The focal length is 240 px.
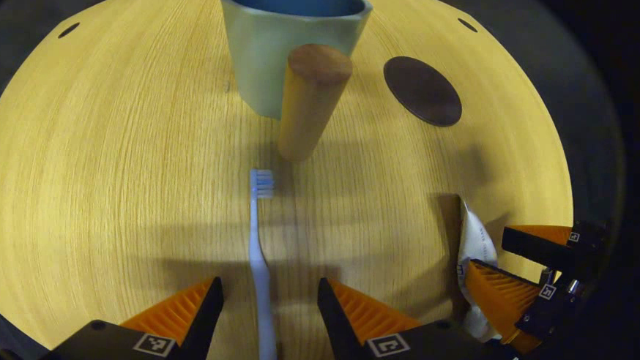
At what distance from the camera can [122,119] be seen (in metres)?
0.135

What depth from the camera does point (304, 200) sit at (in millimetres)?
150

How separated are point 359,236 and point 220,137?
0.400ft

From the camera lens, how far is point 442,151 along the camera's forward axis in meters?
0.188

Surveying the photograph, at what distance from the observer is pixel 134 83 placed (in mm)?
145

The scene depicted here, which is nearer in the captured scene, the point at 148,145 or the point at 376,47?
the point at 148,145

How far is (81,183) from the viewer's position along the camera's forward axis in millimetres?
115

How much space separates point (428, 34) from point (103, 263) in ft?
1.545

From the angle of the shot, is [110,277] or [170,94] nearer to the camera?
[110,277]

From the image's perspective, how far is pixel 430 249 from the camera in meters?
0.163

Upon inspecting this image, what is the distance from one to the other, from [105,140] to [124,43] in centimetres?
15.7

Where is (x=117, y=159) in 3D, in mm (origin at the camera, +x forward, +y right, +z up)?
(128, -151, 19)

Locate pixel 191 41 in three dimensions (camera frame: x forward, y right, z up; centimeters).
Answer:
(16.7, -11.7, 16.0)

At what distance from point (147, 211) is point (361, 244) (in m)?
0.148

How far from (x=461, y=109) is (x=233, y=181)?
9.52 inches

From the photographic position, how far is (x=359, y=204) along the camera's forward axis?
0.158m

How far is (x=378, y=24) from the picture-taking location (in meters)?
0.228

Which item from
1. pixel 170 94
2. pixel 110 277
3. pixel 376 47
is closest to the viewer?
pixel 110 277

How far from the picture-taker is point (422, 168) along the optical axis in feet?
0.583

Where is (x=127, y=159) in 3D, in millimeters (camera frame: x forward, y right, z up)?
(130, -141, 19)

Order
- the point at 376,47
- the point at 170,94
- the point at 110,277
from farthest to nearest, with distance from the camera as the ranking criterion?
1. the point at 376,47
2. the point at 170,94
3. the point at 110,277

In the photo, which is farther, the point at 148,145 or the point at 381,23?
the point at 381,23

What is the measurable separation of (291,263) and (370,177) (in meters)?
0.086
